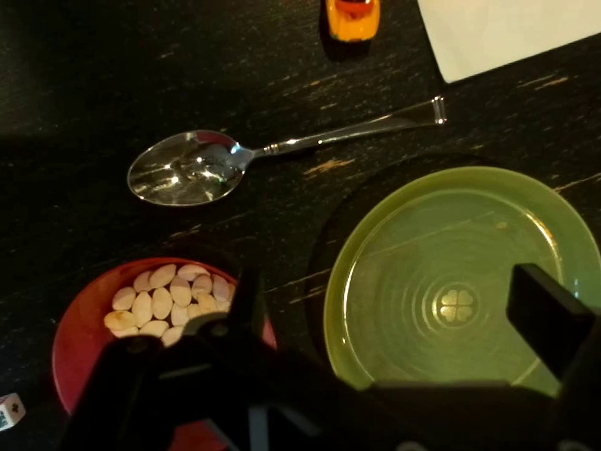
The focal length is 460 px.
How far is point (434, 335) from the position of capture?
312 mm

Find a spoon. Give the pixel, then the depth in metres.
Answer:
(186, 168), 0.259 metres

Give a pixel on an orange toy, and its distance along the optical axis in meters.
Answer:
(352, 21), 0.257 meters

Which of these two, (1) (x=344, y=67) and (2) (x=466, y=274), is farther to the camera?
(2) (x=466, y=274)

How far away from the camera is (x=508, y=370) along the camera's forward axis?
12.64 inches

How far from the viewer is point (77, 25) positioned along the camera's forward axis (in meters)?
0.26

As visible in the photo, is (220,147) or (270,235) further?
(270,235)

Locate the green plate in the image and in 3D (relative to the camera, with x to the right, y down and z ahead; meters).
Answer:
(340, 301), at (0.026, 0.049, 0.297)

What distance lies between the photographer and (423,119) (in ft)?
0.94

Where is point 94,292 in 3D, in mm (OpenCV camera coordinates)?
(-121, 39, 271)

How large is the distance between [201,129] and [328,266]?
115mm

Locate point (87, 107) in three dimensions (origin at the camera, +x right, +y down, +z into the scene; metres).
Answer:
(-0.124, -0.069, 0.268)

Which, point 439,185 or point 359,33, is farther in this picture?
point 439,185

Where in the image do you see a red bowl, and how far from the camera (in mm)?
[79,351], 262 mm

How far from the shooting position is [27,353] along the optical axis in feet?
0.94

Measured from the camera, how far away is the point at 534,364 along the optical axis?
12.60 inches

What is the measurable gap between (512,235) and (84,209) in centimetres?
27.1

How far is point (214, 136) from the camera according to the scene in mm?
264

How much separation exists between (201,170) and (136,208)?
51 mm

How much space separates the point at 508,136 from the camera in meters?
0.29

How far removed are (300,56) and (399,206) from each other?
109mm
